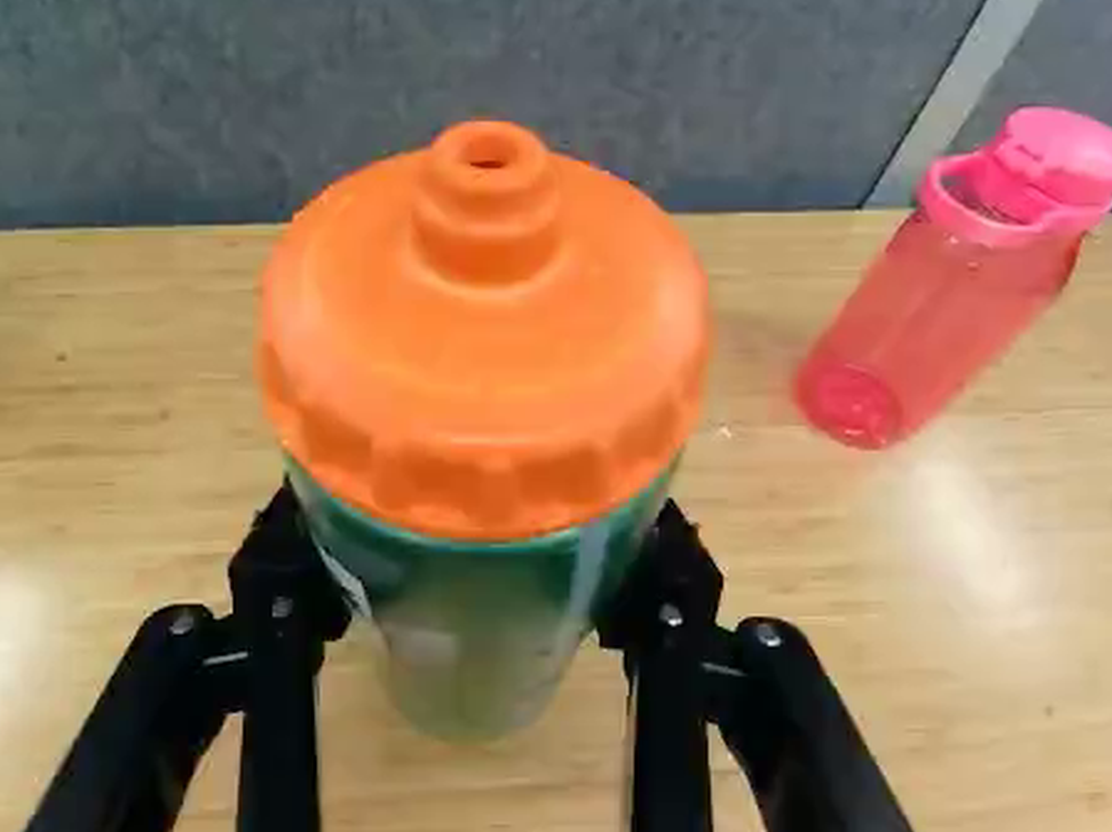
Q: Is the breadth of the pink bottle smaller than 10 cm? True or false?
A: true
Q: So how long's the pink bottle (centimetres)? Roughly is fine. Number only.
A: 17
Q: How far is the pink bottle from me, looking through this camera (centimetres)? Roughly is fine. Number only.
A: 22
